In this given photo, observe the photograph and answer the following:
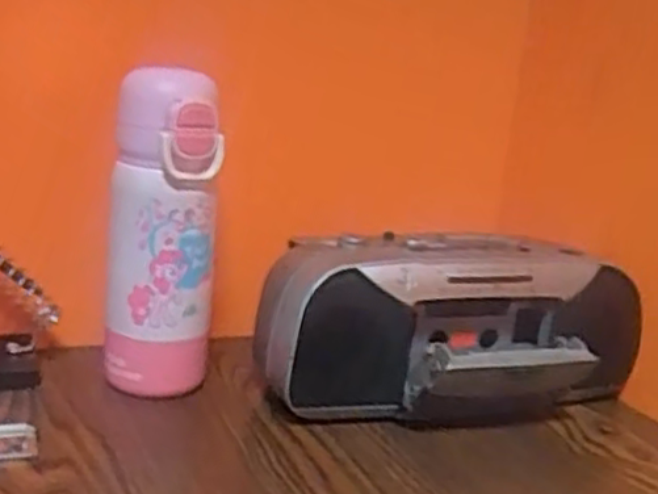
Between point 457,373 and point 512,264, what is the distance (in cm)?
9.8

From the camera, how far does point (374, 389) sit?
57.4cm

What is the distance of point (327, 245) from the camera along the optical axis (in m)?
0.61

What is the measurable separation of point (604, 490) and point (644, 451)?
0.211ft

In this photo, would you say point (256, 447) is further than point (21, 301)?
No

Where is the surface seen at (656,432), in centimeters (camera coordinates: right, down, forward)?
(22.8, 13.0, 61.5)

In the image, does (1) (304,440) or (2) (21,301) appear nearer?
(1) (304,440)

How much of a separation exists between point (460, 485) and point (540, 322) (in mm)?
137

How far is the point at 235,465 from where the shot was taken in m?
0.54

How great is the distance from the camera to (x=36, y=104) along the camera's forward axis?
650 millimetres

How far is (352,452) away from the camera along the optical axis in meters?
0.57

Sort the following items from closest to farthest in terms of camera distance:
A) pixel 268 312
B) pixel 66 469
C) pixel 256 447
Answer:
pixel 66 469 → pixel 256 447 → pixel 268 312

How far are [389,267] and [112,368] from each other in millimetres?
211

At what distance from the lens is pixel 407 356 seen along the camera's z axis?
57.2 cm

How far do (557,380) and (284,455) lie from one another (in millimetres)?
186

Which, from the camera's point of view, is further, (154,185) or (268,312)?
(268,312)

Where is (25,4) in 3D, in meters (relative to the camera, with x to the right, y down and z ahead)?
(-0.201, -0.161, 0.569)

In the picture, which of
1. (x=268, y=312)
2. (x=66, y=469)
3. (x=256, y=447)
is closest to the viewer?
(x=66, y=469)

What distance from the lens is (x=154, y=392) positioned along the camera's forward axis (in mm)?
604

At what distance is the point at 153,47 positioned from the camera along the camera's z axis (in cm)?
53.1

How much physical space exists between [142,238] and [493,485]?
0.911 ft

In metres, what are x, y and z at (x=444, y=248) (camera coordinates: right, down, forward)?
(0.078, 0.001, 0.589)

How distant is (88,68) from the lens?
58.9 cm
